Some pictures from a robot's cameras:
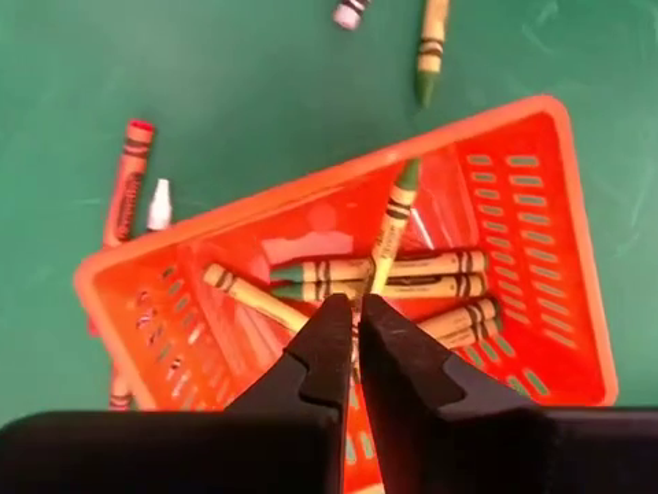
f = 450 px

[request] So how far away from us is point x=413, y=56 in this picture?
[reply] It's roughly 177 mm from the lens.
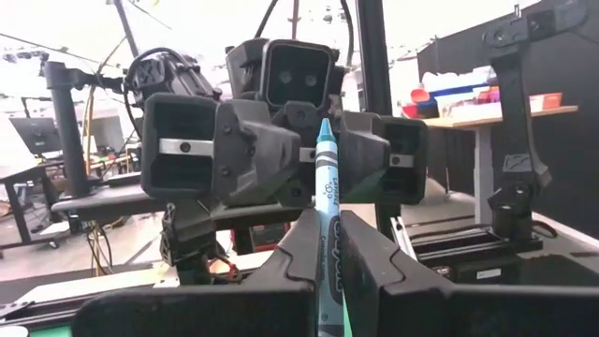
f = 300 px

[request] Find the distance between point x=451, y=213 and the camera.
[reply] 2844 mm from the camera.
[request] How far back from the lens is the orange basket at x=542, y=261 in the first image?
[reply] Roughly 163 mm from the viewpoint.
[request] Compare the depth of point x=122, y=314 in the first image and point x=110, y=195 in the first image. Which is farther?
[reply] Farther: point x=110, y=195 in the first image
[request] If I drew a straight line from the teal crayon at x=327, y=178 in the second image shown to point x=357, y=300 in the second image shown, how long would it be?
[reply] 47 mm
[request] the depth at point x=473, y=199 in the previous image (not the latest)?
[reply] Close to 187 mm.
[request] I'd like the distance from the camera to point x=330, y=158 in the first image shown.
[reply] It's roughly 183 mm from the lens.
